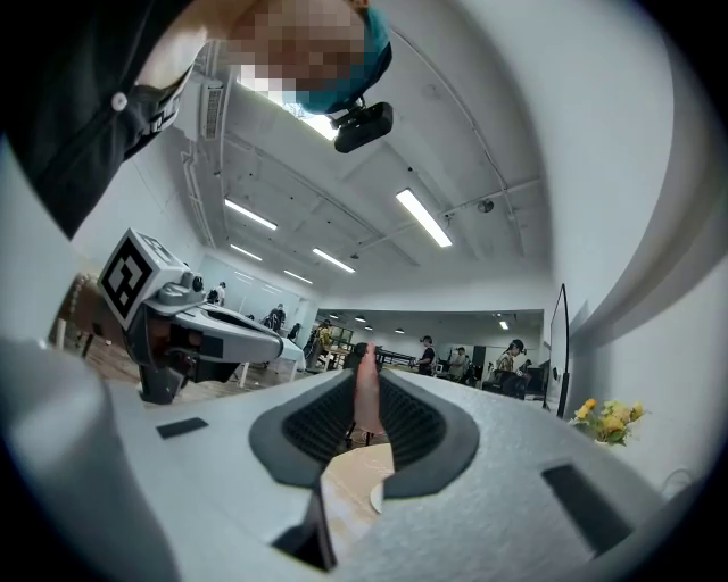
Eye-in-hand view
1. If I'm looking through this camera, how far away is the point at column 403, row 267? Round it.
4.7 metres
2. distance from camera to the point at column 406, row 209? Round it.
2.8 metres
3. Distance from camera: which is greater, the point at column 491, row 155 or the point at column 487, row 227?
the point at column 487, row 227
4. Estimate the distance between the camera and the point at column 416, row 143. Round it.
1.6 metres
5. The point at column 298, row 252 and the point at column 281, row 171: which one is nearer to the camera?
the point at column 281, row 171
